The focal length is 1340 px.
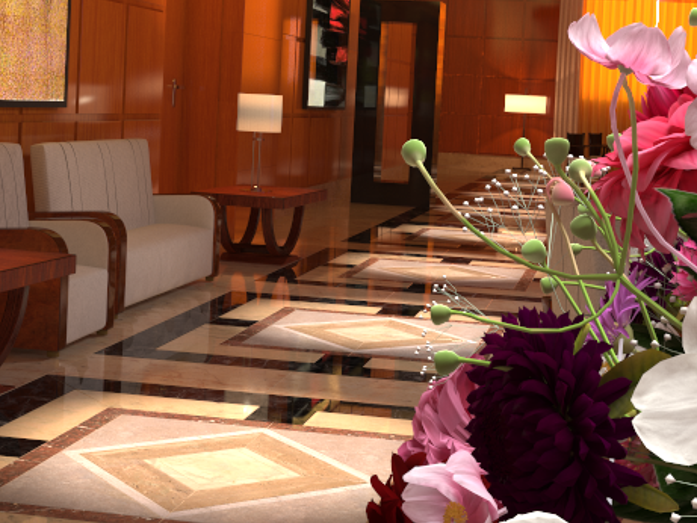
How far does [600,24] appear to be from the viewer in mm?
26646

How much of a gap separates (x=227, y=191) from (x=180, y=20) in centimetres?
211

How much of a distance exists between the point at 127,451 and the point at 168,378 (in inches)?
47.8

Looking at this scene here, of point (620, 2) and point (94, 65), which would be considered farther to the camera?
point (620, 2)

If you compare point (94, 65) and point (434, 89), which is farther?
point (434, 89)

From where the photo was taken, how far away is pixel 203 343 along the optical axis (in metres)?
6.84

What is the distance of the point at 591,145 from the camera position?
22.6 metres

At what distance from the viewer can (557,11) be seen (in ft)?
88.3

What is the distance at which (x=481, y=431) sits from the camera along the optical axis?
49 centimetres

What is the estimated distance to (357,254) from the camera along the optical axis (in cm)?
1101

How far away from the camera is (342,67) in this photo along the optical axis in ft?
52.2

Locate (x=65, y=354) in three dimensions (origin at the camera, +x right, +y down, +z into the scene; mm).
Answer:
(-1332, 433, 6423)

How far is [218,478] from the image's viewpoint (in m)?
4.51

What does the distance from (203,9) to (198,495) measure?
776cm

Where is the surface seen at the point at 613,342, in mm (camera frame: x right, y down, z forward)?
(105, 32, 531)

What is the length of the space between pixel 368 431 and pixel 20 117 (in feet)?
11.7

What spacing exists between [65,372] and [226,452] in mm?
1463

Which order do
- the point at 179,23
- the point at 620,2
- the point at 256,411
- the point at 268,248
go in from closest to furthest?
1. the point at 256,411
2. the point at 268,248
3. the point at 179,23
4. the point at 620,2

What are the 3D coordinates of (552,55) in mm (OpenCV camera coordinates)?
(4170, -4214, 27029)

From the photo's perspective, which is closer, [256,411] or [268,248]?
[256,411]

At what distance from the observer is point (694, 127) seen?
0.44 meters

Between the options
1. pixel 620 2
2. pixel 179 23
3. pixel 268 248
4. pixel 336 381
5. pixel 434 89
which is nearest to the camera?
pixel 336 381

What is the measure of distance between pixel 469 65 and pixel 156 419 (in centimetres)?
2284
